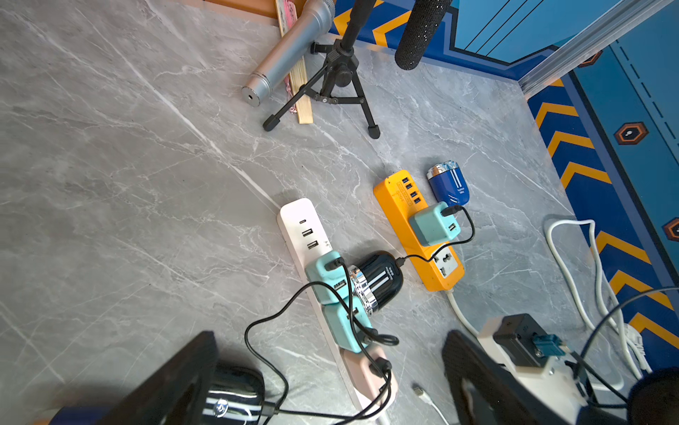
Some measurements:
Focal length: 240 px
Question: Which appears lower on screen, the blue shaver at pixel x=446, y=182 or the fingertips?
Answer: The fingertips

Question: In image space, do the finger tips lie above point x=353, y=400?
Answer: Yes

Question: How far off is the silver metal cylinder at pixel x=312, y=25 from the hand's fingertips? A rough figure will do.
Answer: 394 millimeters

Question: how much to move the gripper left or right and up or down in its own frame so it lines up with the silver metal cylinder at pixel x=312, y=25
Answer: Left: 28 millimeters and up: 155 millimeters

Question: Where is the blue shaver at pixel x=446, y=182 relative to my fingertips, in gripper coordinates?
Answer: Right: 178 millimeters, down: 44 millimeters and forward: 283 millimeters

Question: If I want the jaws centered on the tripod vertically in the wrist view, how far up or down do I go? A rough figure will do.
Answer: Up: 98 millimeters

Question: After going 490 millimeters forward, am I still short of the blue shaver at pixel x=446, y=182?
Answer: No

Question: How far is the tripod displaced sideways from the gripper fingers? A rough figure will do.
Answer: Right: 7 millimeters

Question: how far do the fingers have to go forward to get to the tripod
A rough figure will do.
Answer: 255 millimeters

